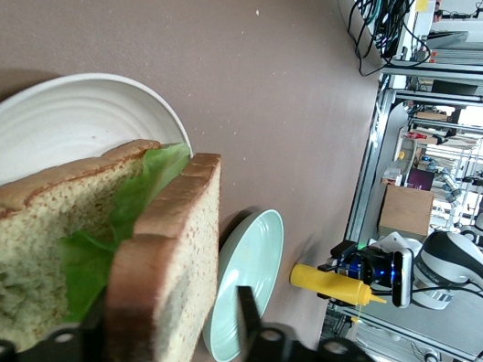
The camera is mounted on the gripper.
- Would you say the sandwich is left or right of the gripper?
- left
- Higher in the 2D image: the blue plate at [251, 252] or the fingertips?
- the blue plate at [251, 252]
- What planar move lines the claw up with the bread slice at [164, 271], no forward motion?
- left: 0.2 cm, up: 3.0 cm
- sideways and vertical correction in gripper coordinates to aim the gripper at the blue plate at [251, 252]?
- right: 7.9 cm, down: 8.1 cm
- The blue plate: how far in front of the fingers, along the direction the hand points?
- 32.0 cm
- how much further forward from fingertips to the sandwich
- 5.0 cm
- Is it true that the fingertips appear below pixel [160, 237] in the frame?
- yes
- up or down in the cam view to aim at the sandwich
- up
